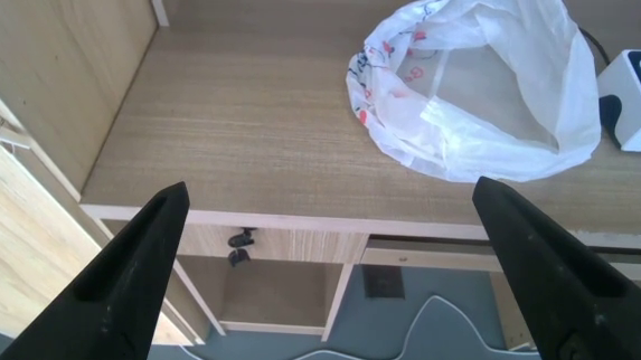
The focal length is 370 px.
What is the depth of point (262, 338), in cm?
100.6
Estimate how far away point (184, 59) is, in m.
0.515
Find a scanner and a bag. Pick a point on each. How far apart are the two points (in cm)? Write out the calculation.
Scanner: pixel (630, 101), depth ≈ 43.3 cm
Bag: pixel (474, 95), depth ≈ 48.8 cm
Offset in the image plane ≈ 15.7 cm
Depth offset = 48.8 - 43.3 = 5.5 cm
Total distance = √(offset in the image plane² + depth offset²) = √(15.7² + 5.5²) = 16.6 cm
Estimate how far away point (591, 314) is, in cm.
7.7
